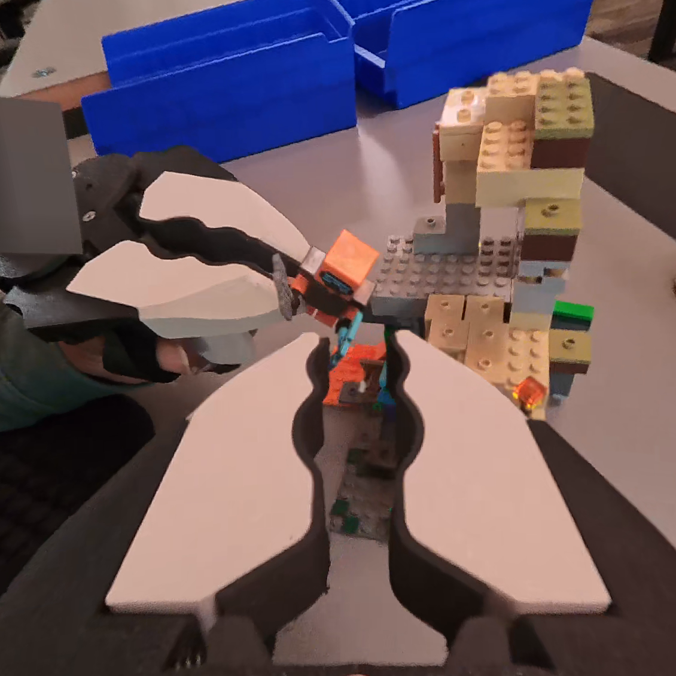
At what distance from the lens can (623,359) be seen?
0.29 meters

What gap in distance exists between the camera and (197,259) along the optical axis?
16.8 centimetres

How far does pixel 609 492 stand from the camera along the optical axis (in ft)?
0.25

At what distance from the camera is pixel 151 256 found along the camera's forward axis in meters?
0.18

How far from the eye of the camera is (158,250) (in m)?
0.18

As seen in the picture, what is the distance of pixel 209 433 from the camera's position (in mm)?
91

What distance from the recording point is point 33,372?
0.28 meters

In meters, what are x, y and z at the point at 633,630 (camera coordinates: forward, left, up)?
(0.056, -0.037, -0.037)

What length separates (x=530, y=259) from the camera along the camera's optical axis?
15.6 cm

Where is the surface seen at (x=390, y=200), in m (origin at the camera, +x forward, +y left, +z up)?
(0.463, -0.050, 0.128)

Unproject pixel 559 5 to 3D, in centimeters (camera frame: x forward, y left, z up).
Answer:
(58.0, -25.9, 38.4)

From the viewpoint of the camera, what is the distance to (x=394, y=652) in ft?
0.68
